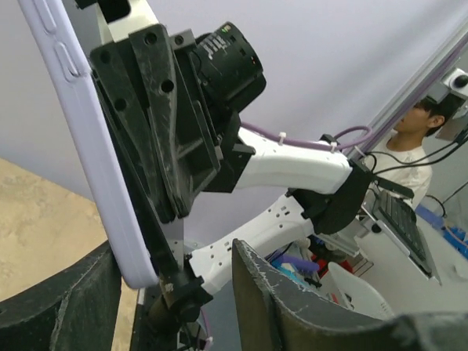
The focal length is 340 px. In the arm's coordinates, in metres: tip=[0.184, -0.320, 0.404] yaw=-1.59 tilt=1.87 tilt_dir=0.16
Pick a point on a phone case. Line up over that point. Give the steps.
Phone case: pixel (140, 276)
Going straight down, the gripper lands at: (177, 246)
Offset right in the picture ≈ -0.014 m
Offset up in the picture ≈ -0.027 m
Picture right, in the arm's axes = (cos(yaw), sin(yaw)) = (cos(-1.59), sin(-1.59)) = (-0.019, -1.000)
Picture up, in the arm's axes = (-sin(yaw), cos(yaw)) = (1.000, -0.019)
Move = offset right × picture right + offset up × picture up = -0.014 × (-0.019, -1.000) + (-0.027) × (1.000, -0.019) = (-0.027, 0.015) m
Target = tip + move = (0.184, -0.320) + (-0.027, 0.015) = (0.157, -0.305) m
Length of the move = √((-0.027)² + 0.015²) = 0.031 m
Lined up before moving (within 0.02 m)? 0.031 ≥ 0.02, so no
